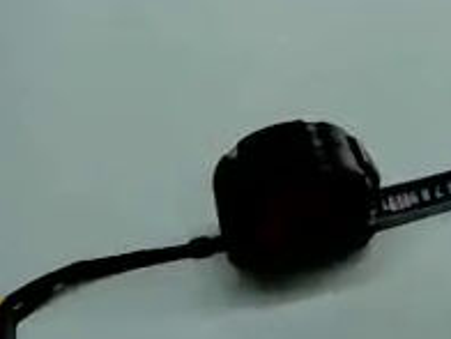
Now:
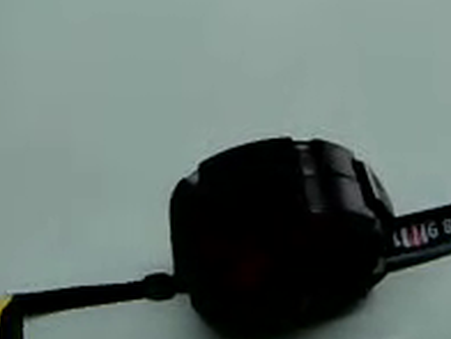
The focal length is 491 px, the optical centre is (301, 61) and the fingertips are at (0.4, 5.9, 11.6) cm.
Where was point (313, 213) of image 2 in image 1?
[322, 170]
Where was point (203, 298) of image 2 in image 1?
[239, 252]
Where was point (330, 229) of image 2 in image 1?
[334, 184]
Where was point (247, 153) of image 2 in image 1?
[273, 132]
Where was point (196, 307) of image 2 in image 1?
[232, 261]
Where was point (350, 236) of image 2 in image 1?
[349, 194]
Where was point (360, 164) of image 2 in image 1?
[352, 139]
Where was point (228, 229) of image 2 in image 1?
[261, 190]
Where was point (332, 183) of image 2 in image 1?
[334, 151]
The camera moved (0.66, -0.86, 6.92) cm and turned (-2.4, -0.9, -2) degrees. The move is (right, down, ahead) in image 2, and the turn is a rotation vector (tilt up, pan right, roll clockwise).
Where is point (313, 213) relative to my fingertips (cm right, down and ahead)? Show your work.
Same point in image 1: (322, 170)
Lens distortion: small
With the camera's turn undone = (322, 170) rotated by (2.4, 0.9, 2) degrees = (326, 149)
Parallax in y = 149 - 213 = -64 px
Pixels from centre = 149 - 61 = 88 px
Depth = (focal length * move down - pixels from centre * move ahead) / parallax = (491 * (-0.86) - 88 * 6.92) / (-64) = (-422.26 - 608.96) / (-64) = -1031.22 / (-64) = 16.1 cm
Right of the camera = (x - centre x) * depth / focal length = (313 - 301) * 16.1 / 491 = 0.4 cm
Down from the camera = (y - centre y) * depth / focal length = (213 - 61) * 16.1 / 491 = 5.0 cm
From the fingertips = (right, down, depth) - fingertips = (0.4, 5.0, 16.1) - (0.4, 5.9, 11.6) = (0.0, -0.9, 4.5) cm
Is that point where the fingertips would close? no
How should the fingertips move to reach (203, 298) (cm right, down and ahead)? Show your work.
Same point in image 1: (239, 252)
Lens distortion: too large to triangulate
Depth by eye ≈ 18.2 cm
Right of the camera ≈ -4.0 cm
Down from the camera ≈ 9.7 cm
From the fingertips = (right, down, depth) - fingertips = (-4.0, 9.7, 18.2) - (0.4, 5.9, 11.6) = (-4.4, 3.8, 6.6) cm
Is that point where the fingertips would close? no
